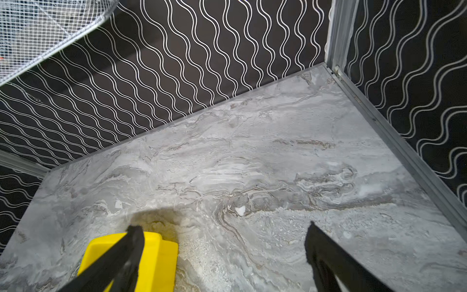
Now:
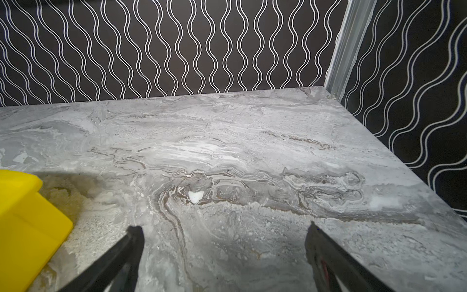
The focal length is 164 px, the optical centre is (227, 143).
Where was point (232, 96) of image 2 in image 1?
[241, 103]
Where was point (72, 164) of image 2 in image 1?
[153, 202]
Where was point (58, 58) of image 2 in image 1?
[96, 116]
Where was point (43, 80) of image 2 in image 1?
[92, 134]
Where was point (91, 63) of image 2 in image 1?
[120, 111]
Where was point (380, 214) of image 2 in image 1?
[365, 200]
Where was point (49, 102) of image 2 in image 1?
[101, 147]
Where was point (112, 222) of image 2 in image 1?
[198, 237]
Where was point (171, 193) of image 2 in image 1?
[224, 211]
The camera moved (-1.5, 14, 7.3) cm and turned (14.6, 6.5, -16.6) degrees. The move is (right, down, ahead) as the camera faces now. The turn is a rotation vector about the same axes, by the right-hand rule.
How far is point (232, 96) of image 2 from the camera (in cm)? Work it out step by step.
In image 1: (241, 103)
Lens distortion: small
Without the rotation = (241, 103) rotated by (-14.6, -6.5, 16.6) degrees = (227, 148)
Shift in y = 148 - 96 = 52 px
Pixels from centre = 148 - 143 = 5 px
Depth = (focal length * move down - pixels from centre * move ahead) / shift = (164 * 14 - 5 * 7.3) / 52 = (2296 - 36.5) / 52 = 2259.5 / 52 = 43.5 cm
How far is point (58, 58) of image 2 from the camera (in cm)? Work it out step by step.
In image 1: (96, 116)
Lens distortion: small, but non-square pixels can throw off triangulation
Estimated depth ≈ 45.7 cm
